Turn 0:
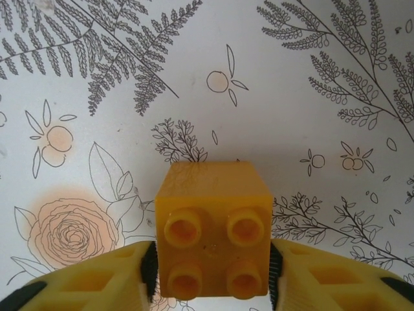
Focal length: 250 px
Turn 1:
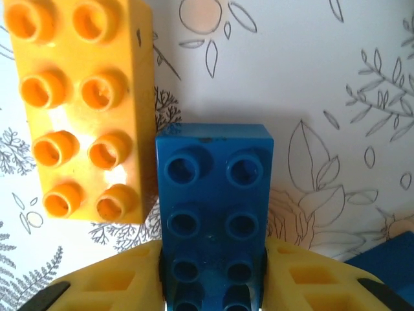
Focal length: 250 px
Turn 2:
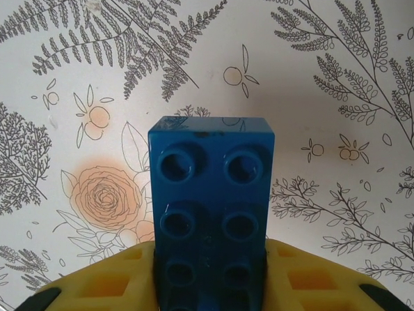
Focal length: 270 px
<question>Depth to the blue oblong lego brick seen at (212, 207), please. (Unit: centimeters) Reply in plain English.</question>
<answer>It's about 7.3cm away.</answer>
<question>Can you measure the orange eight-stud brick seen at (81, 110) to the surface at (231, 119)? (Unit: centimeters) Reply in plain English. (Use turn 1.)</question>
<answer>It comes to 4.5cm.</answer>
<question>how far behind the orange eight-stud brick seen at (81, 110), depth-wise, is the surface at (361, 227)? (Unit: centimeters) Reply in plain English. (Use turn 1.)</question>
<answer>Depth difference is 2.5cm.</answer>
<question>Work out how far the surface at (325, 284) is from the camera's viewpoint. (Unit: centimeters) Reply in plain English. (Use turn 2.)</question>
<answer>Around 7.1cm.</answer>
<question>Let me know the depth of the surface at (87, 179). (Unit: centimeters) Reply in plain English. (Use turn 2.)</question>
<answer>Around 14.2cm.</answer>
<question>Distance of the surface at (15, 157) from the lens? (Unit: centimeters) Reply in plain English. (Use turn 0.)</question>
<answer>About 10.2cm.</answer>
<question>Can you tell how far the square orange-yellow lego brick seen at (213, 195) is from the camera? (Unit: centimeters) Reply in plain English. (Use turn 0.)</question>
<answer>Maybe 7.6cm.</answer>
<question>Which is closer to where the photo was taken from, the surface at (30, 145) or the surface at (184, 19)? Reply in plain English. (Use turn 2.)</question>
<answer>The surface at (184, 19) is nearer the lens.</answer>
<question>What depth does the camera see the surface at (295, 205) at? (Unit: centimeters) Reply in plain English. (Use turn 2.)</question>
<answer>I'd estimate 13.6cm.</answer>
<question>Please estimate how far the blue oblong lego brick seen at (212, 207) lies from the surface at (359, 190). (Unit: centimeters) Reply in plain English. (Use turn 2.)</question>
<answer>About 9.3cm.</answer>
